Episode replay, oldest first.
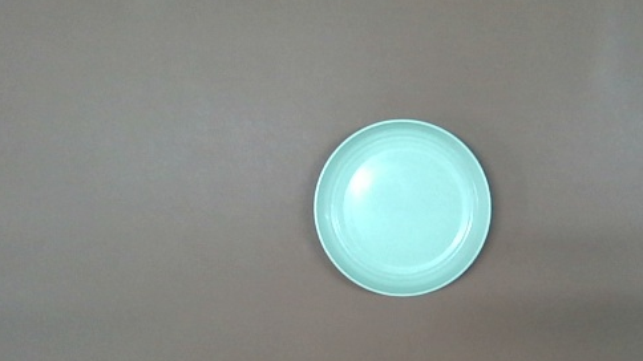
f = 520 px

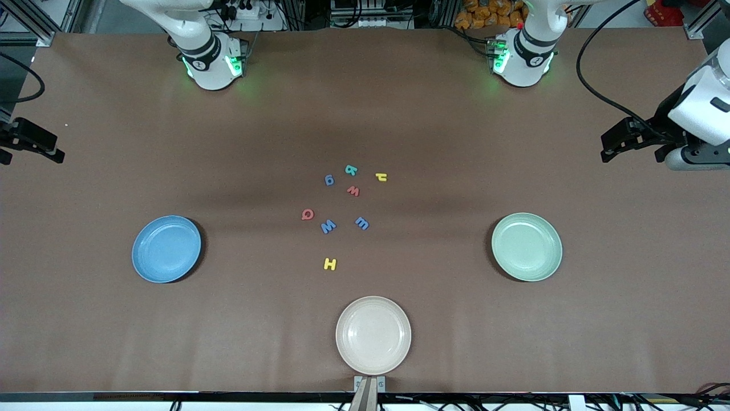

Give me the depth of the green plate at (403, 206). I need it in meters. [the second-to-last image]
about 0.604 metres
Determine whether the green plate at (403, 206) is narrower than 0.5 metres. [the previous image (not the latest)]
yes
